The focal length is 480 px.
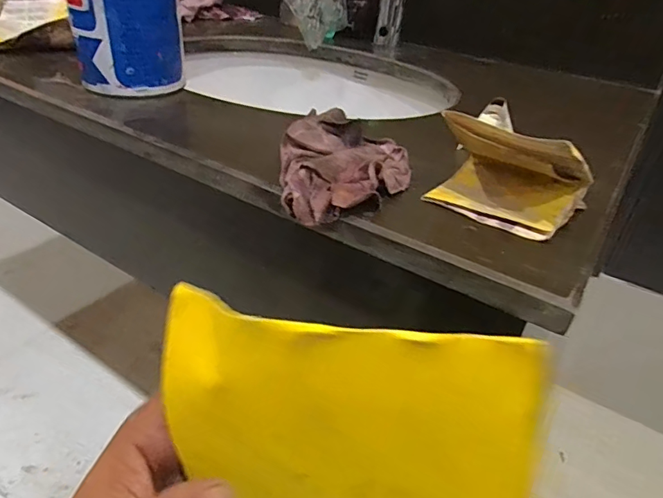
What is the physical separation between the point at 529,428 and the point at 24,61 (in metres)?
0.69

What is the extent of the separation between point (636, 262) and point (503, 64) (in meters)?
0.63

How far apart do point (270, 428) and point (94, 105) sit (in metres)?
0.41

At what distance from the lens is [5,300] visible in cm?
144.4

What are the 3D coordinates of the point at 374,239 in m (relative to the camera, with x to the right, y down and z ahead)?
(0.027, -0.006, 0.302)

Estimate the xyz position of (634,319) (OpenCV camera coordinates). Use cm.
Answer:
(77.8, 18.1, 122.5)

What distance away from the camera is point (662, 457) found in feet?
3.92

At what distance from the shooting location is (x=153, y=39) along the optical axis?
462mm

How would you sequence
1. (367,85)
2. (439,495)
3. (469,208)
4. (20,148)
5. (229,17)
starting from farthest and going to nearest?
(20,148) → (229,17) → (367,85) → (469,208) → (439,495)

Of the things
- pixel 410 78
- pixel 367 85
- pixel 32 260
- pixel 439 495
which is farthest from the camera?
pixel 32 260

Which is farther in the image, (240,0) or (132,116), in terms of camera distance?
(240,0)

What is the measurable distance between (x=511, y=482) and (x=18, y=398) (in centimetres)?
127.5

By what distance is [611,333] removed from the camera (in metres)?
1.27

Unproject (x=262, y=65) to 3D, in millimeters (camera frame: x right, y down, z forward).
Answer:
(-118, -312, 814)

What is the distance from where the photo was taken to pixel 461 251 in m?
0.29

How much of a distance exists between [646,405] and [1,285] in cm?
187.0

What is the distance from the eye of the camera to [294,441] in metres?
0.19

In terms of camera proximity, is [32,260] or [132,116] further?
[32,260]

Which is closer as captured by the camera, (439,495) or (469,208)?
(439,495)

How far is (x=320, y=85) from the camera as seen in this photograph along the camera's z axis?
80.7 cm

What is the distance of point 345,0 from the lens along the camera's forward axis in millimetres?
770

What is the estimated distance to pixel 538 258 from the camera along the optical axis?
281 mm

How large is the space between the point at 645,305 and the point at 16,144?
204.8 cm
